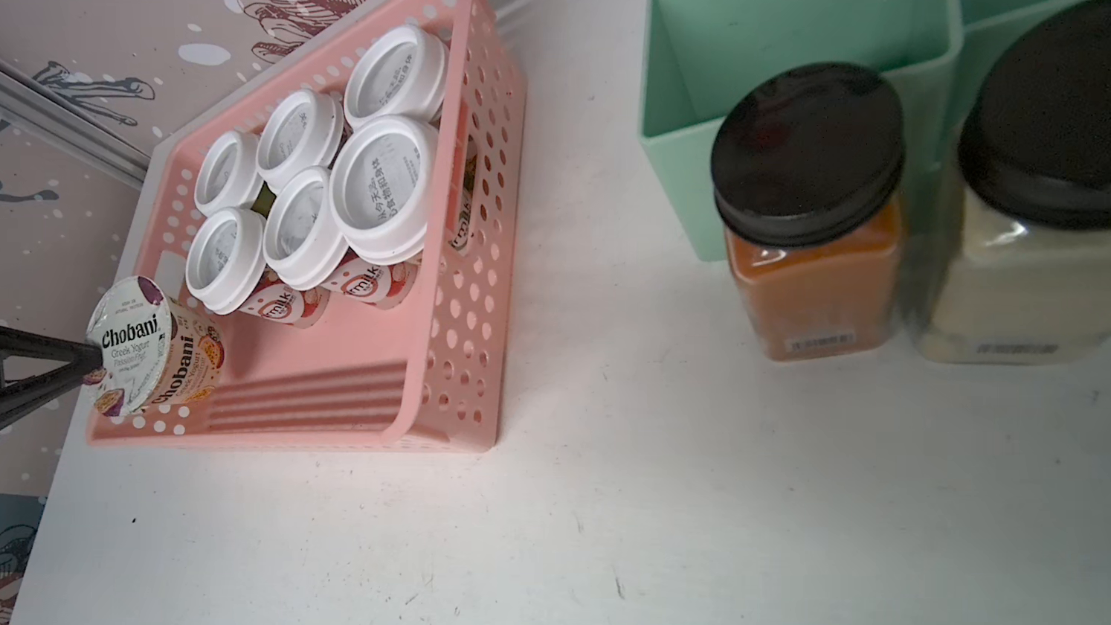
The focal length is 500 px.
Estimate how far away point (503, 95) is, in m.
0.304
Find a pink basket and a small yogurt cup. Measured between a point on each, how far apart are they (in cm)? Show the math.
Pink basket: pixel (378, 376), depth ~ 33.8 cm
Small yogurt cup: pixel (160, 345), depth ~ 36.2 cm
Offset in the image plane ~ 16.5 cm
Depth offset = 36.2 - 33.8 = 2.4 cm
Total distance = sqrt(offset in the image plane**2 + depth offset**2) = sqrt(16.5**2 + 2.4**2) = 16.7 cm
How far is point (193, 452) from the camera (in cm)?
44.1
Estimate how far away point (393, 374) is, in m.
0.332
